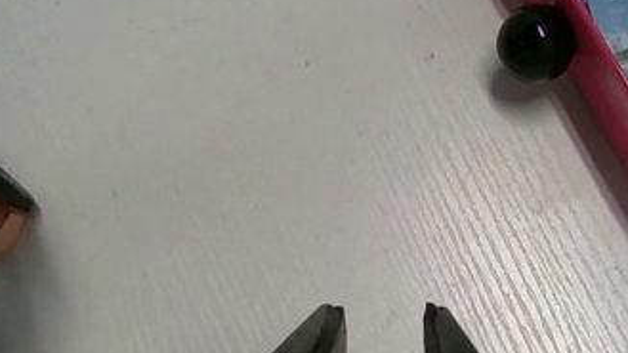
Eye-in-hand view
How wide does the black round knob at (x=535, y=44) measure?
It measures about 2.8 cm.

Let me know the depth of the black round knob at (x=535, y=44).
Estimated at 28.1 cm.

